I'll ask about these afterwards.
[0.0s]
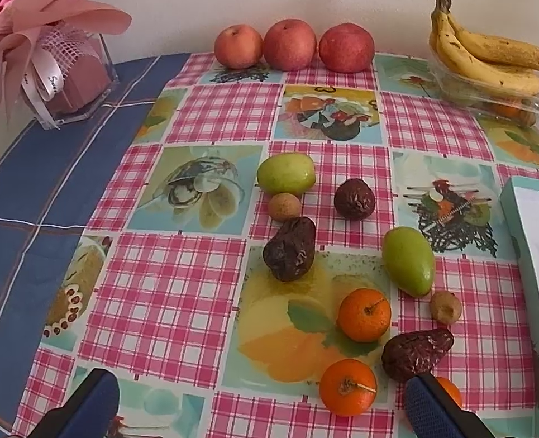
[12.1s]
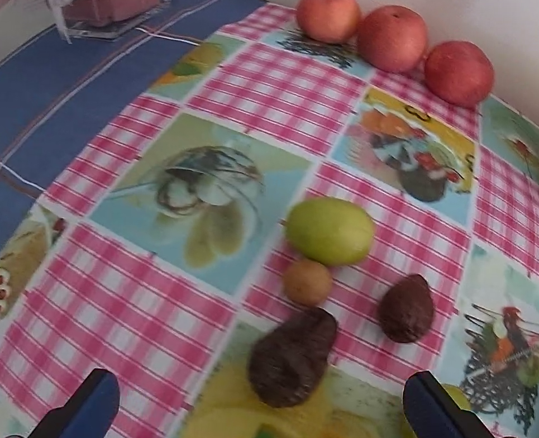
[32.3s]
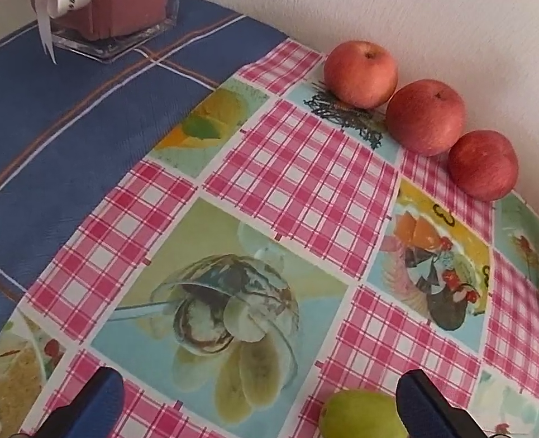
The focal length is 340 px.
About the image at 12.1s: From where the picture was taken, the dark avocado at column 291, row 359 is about 14.6 cm away.
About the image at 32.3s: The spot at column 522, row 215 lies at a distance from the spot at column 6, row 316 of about 51.3 cm.
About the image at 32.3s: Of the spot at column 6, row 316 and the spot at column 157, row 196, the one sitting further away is the spot at column 157, row 196.
